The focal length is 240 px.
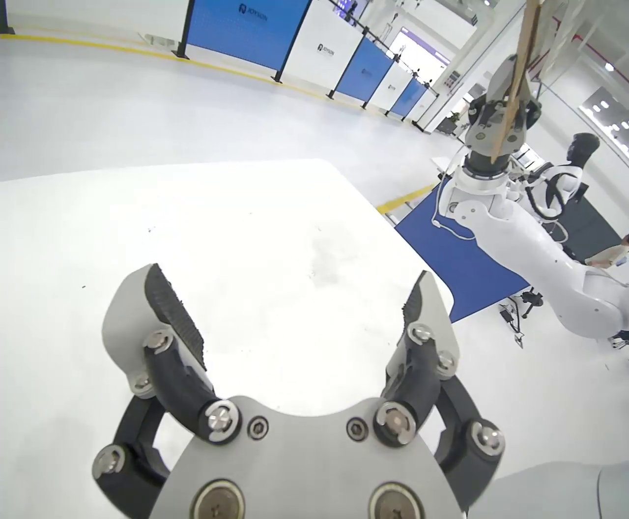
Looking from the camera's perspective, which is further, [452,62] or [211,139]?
[452,62]

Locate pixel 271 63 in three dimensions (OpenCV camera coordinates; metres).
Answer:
(-0.466, -2.724, 3.032)

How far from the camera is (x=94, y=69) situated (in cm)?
154.1

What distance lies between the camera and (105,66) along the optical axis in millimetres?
1625

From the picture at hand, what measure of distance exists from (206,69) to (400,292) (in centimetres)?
318.6

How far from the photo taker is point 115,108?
4.676ft

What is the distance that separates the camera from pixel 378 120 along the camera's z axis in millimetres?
5065

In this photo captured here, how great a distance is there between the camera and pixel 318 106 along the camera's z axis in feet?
11.795

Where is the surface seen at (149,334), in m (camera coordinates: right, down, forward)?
(-0.053, 0.023, 0.078)

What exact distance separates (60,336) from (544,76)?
8.390 m

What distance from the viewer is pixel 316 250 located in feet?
1.605

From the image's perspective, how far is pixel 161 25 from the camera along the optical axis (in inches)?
78.82

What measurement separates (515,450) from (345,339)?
7.071 feet

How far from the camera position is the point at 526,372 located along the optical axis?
7.076ft

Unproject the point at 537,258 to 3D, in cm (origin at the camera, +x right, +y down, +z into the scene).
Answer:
(39.5, -1.3, 37.9)

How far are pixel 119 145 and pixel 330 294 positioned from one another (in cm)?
158.0

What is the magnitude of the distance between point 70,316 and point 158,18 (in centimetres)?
309.5

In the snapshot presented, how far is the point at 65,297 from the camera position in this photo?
23.6 cm

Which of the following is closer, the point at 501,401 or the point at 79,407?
the point at 79,407

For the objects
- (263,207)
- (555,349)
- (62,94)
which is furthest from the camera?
(555,349)

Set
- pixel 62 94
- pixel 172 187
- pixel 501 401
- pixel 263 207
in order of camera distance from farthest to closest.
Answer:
pixel 501 401 → pixel 62 94 → pixel 263 207 → pixel 172 187

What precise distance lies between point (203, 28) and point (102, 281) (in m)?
3.267

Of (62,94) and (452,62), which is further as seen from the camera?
(452,62)
